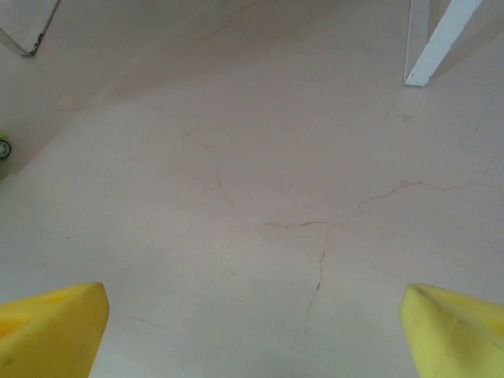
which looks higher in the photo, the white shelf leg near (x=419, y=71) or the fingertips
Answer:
In the photo, the white shelf leg near (x=419, y=71) appears higher than the fingertips.
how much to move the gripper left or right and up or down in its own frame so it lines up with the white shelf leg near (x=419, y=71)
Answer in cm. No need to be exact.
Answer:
The gripper should go 9 centimetres right and 5 centimetres up.
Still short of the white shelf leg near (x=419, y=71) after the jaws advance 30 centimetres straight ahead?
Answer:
nope
